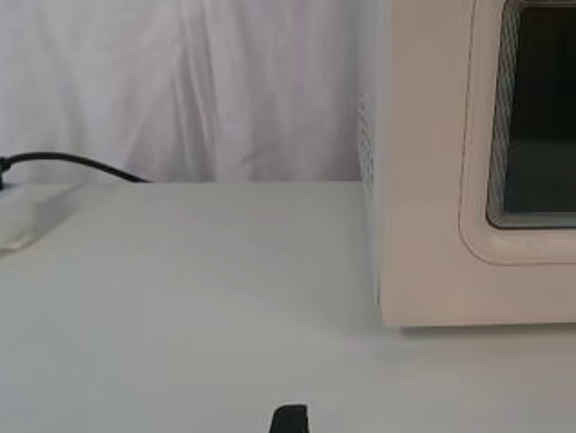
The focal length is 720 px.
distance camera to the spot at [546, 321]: 382 mm
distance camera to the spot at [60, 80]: 681 mm
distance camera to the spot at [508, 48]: 321 mm
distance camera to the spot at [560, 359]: 374 mm
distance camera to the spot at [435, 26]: 316 mm
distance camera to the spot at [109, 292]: 470 mm
